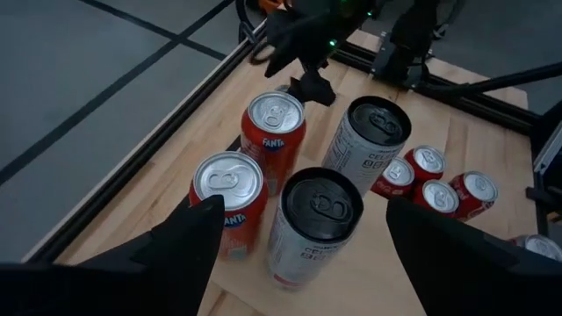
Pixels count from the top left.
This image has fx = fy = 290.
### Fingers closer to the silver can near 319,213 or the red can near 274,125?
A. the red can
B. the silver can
B

